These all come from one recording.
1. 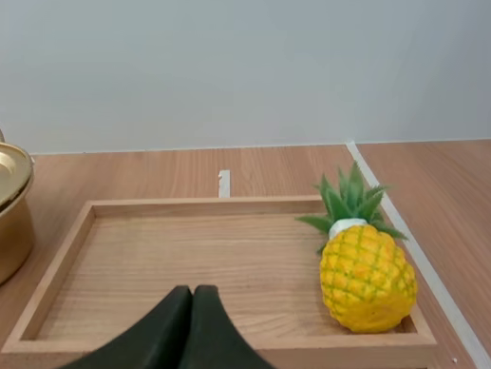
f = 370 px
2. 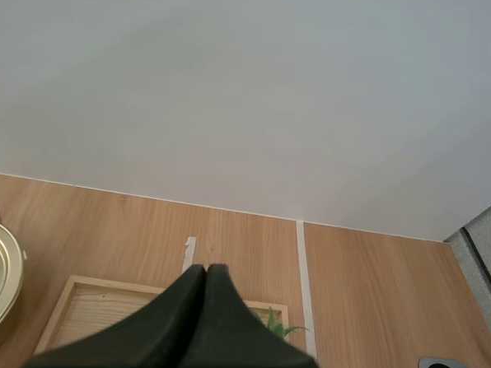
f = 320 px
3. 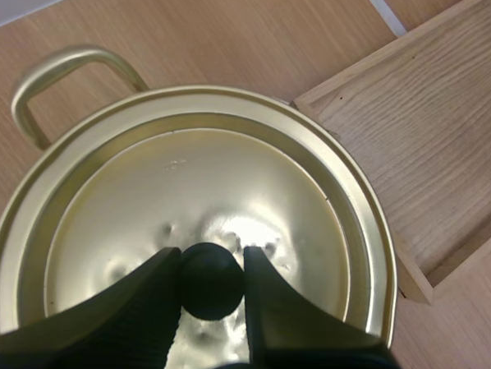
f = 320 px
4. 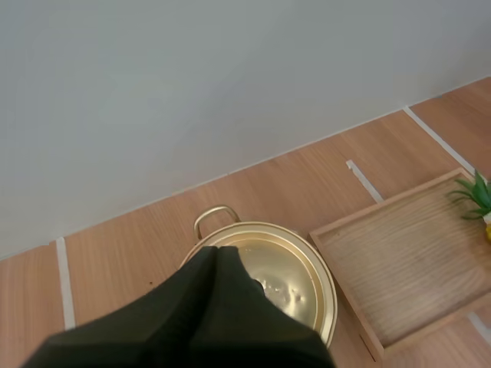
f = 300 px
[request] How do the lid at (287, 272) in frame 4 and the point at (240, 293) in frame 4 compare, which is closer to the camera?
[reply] point at (240, 293) in frame 4
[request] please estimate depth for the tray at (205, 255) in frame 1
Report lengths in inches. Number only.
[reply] 11.9
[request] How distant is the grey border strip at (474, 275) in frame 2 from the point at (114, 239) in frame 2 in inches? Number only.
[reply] 21.3
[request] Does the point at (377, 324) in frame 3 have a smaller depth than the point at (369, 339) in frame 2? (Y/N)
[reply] Y.
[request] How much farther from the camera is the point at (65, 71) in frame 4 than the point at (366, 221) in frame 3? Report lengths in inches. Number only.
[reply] 3.7
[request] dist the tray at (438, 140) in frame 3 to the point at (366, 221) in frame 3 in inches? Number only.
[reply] 5.4
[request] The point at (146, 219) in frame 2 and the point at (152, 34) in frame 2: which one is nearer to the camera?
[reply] point at (152, 34) in frame 2
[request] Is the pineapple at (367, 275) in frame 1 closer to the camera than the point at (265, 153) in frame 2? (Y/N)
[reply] Y.
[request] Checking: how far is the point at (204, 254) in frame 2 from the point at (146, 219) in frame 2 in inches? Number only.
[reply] 4.0
